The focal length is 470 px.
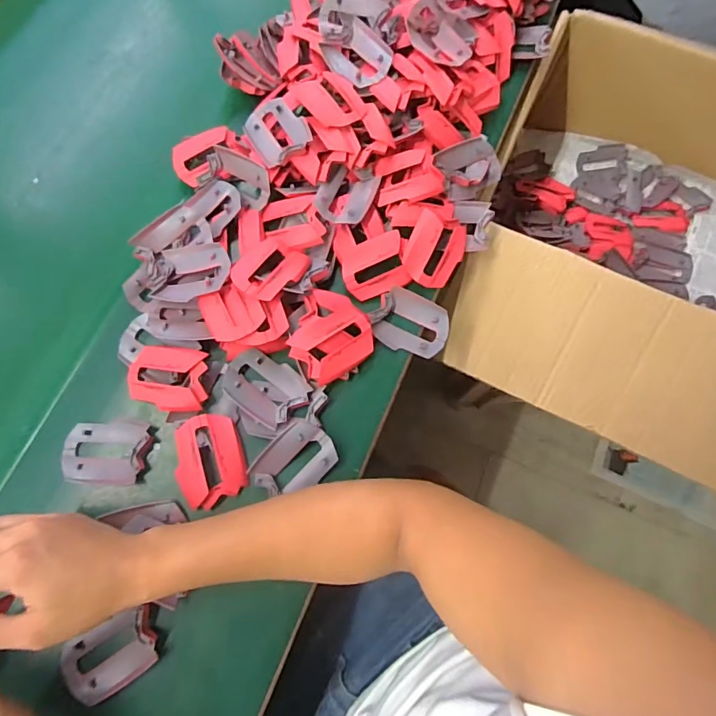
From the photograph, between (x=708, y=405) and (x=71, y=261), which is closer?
(x=708, y=405)

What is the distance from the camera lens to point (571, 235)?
2.444 feet

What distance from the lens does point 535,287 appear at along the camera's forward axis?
1.777 ft

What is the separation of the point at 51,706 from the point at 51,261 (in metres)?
0.71

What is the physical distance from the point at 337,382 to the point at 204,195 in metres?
0.24

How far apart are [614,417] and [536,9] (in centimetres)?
50.5

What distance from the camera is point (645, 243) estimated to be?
76.1cm

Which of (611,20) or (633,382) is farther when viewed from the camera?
(611,20)

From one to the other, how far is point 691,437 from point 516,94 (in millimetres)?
442

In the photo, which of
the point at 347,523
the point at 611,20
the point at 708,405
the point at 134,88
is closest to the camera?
the point at 347,523

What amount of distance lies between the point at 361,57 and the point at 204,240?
274 mm

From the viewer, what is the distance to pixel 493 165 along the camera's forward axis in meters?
0.53

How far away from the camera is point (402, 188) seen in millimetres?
503

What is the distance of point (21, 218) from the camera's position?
0.74 metres

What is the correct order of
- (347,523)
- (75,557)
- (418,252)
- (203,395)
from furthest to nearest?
(418,252), (203,395), (347,523), (75,557)

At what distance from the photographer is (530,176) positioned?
76.0 cm

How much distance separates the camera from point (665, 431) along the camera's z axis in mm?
549

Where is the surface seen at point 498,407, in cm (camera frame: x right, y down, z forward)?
(31.9, 10.8, 112.4)

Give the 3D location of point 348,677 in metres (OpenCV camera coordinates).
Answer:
(-0.012, 0.319, 0.498)

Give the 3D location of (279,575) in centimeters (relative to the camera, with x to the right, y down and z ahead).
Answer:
(-6.5, 17.5, 39.2)

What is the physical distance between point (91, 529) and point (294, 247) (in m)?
0.30

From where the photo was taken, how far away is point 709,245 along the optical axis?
0.76 m

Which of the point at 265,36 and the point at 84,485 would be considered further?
the point at 265,36
